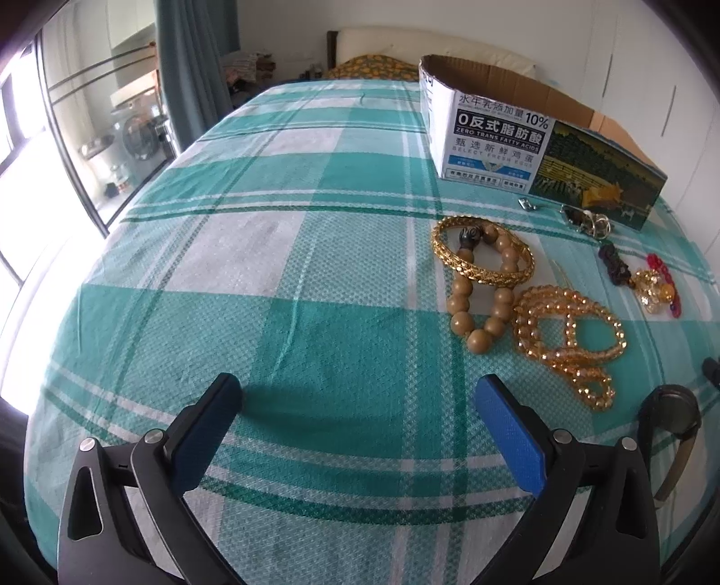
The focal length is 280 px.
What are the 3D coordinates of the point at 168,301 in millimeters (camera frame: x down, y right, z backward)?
(2, -112, -139)

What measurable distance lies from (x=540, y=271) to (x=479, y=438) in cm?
11.6

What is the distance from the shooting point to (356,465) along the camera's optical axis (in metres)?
0.09

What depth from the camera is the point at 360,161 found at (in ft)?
0.76

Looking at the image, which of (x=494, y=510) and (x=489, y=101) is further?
(x=489, y=101)

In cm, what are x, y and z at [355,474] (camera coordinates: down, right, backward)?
(6.7, -0.1, -9.1)

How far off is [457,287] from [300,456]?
107 millimetres

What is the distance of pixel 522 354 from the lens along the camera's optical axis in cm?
12.0

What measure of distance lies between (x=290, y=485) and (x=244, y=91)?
7.661ft

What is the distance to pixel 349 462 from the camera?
9.4 cm

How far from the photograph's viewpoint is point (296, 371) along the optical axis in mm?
117

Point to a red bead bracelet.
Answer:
[666,279]

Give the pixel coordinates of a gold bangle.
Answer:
(482, 257)

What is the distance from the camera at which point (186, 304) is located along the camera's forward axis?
137 mm

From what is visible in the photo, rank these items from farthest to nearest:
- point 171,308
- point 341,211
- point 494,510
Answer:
point 341,211
point 171,308
point 494,510

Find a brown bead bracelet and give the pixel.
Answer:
[482, 315]

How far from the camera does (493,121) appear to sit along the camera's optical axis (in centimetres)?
16.2

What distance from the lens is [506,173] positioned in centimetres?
19.6

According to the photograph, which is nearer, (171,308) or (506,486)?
(506,486)

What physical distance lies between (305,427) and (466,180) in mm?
220

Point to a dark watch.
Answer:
(673,423)

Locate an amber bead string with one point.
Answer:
(567, 333)

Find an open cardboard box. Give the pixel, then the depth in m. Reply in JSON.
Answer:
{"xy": [536, 149], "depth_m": 0.169}
